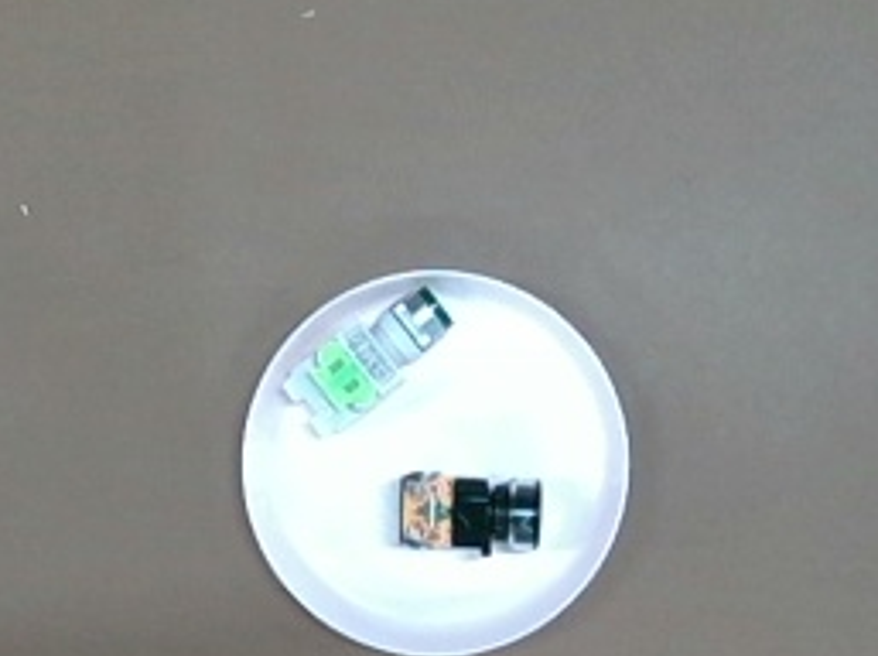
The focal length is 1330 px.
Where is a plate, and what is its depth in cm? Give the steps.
Location: (514, 401)
Edge pixels: (244, 464), (626, 464)
Size in pixels = 626 − 244 = 382 px
True size ≈ 18.4 cm
Distance from the camera = focal length × true size ÷ size in pixels = 1330 × 18.4 ÷ 382 = 64.1 cm
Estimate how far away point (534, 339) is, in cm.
64.0
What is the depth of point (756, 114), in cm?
62.8
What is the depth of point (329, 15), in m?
0.632
